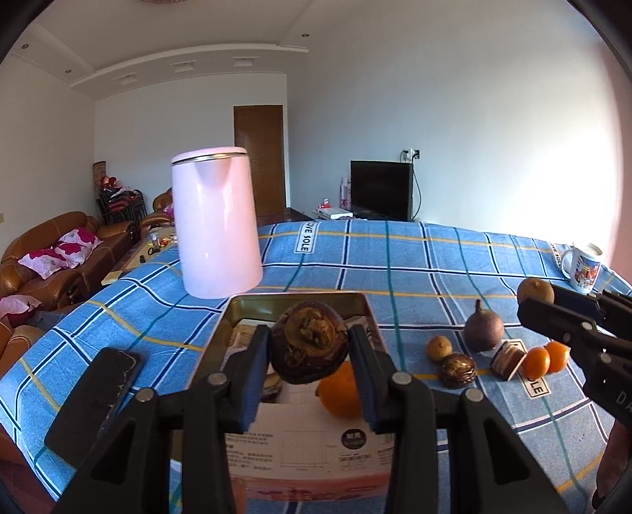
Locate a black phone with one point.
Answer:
[95, 401]

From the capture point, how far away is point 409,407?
0.062 m

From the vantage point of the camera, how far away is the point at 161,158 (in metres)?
3.331

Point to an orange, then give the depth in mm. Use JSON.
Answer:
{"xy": [342, 393], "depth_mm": 160}

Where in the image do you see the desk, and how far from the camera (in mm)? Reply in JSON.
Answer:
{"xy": [438, 267], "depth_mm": 416}

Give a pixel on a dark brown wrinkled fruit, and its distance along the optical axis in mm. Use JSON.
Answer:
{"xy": [310, 346], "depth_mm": 100}

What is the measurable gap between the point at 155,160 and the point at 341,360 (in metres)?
4.484

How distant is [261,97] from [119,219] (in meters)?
3.142

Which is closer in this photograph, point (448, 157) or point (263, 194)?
point (448, 157)

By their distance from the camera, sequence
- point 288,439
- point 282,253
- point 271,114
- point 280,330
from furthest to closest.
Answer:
point 271,114 → point 282,253 → point 288,439 → point 280,330

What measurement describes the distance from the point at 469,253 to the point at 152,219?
136.84 inches

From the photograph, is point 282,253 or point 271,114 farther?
point 271,114

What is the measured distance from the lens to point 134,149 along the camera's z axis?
3.047 m

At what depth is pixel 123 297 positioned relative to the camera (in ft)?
0.928

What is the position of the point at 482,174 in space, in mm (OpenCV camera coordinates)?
(997, -504, 1179)

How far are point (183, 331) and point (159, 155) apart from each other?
4284 mm

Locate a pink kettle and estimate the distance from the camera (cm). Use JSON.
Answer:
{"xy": [217, 225], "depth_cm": 32.3}

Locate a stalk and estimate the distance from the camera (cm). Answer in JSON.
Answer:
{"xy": [478, 305], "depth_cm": 22.7}

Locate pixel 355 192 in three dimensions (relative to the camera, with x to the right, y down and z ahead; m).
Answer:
(0.362, -0.599, 2.225)

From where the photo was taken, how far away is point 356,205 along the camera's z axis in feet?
7.422

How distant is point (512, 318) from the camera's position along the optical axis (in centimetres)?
27.0

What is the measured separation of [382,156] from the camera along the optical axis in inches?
79.40

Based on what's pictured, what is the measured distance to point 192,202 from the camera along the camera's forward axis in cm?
30.3
